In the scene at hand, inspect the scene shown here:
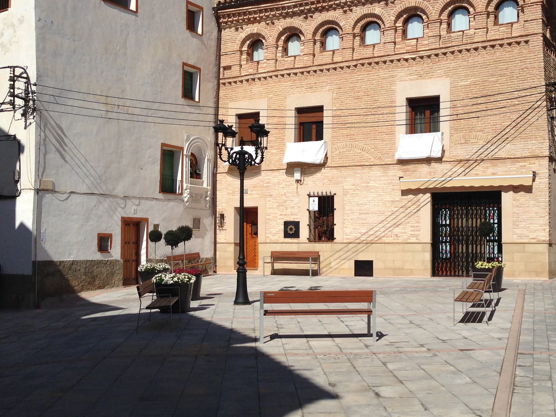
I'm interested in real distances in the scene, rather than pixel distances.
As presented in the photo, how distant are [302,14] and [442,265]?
9938mm

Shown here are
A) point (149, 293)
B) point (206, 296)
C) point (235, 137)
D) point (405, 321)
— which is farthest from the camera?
point (235, 137)

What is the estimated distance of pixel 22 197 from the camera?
17.3 meters

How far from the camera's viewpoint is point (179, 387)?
6913 millimetres

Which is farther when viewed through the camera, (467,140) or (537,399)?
(467,140)

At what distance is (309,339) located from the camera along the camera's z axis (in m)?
9.51

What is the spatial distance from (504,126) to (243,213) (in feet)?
28.1

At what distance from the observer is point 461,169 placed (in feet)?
63.5

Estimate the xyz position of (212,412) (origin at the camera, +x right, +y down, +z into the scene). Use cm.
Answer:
(-60, 189, 592)

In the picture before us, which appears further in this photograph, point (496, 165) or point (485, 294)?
point (496, 165)

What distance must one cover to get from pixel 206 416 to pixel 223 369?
6.12ft

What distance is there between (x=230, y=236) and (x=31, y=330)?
453 inches

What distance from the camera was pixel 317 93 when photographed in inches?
867

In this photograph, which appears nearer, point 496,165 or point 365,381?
point 365,381

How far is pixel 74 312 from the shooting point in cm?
1464

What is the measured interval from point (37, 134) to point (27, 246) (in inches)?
118

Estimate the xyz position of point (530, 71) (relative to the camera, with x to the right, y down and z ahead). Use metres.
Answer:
(7.41, -4.03, 18.57)

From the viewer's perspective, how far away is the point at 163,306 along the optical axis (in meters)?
11.1

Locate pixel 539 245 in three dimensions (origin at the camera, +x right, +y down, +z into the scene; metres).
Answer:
(7.52, 1.05, 18.10)

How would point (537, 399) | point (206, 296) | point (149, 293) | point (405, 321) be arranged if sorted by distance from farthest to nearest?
point (206, 296) > point (149, 293) > point (405, 321) > point (537, 399)

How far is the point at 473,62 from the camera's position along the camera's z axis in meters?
19.5

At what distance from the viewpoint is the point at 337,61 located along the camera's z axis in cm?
2177

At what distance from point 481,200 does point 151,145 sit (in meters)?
10.5
